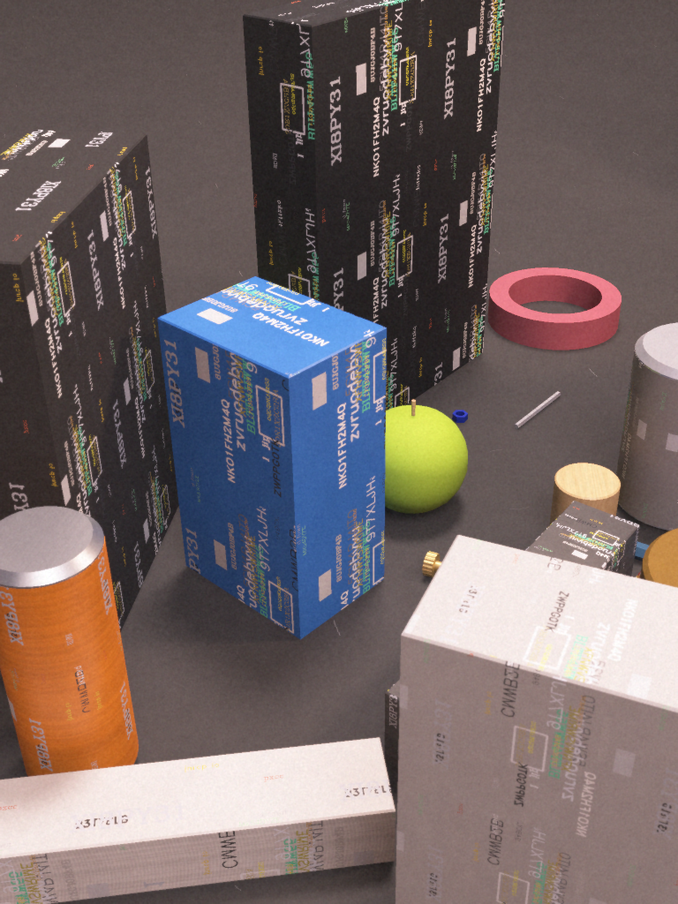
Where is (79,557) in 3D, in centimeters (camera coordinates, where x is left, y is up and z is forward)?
(10.5, -4.3, 44.3)

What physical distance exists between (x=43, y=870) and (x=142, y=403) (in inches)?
10.13

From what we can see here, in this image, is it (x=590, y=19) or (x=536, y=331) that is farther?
(x=590, y=19)

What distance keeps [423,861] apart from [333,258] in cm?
39.4

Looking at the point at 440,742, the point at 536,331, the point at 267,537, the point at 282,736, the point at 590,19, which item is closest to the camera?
the point at 440,742

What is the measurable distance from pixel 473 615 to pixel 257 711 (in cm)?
24.8

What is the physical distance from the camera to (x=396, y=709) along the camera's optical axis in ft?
1.627

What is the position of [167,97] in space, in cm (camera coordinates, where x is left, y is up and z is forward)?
(23.7, 48.9, 151.1)

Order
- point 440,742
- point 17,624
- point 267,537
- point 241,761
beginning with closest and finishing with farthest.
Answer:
point 440,742, point 17,624, point 241,761, point 267,537

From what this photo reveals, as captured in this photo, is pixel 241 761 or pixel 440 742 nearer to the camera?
pixel 440 742

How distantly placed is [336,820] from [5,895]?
14.0 centimetres

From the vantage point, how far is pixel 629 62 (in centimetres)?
163.7

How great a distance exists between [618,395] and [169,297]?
0.399 metres

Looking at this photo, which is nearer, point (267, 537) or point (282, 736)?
point (282, 736)

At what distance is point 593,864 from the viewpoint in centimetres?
34.3

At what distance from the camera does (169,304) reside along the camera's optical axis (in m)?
0.953

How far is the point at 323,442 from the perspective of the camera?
54.3 centimetres

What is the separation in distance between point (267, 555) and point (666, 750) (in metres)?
0.304

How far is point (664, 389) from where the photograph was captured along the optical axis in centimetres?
62.1

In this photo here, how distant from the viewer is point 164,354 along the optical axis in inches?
22.43

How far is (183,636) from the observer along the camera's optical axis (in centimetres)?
59.8

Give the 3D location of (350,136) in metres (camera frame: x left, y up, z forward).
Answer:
(-0.006, 0.186, 0.645)

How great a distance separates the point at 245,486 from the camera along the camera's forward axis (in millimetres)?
568
